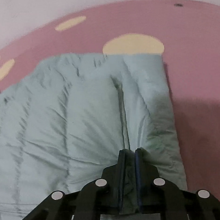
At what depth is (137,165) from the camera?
0.306 ft

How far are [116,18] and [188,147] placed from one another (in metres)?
0.36

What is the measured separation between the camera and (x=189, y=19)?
28.2 cm

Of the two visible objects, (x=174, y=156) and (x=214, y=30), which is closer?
(x=174, y=156)

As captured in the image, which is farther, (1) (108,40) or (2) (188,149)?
(1) (108,40)

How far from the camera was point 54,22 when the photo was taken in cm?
46.6

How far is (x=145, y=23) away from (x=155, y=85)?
0.755ft

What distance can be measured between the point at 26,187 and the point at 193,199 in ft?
0.53

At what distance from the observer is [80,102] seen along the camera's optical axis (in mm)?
166

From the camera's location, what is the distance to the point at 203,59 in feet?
0.60

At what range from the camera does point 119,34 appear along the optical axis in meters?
0.27

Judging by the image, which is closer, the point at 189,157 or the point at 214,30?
the point at 189,157

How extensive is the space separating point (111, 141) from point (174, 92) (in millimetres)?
95

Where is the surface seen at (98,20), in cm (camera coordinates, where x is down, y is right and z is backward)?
(-25.7, -4.2, -35.0)

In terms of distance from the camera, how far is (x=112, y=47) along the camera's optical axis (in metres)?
0.24

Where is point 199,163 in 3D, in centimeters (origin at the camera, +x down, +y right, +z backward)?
(4.9, 8.1, -10.5)

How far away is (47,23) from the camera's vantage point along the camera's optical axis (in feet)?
1.60

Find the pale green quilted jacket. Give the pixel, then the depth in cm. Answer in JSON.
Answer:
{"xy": [63, 121], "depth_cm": 15.7}
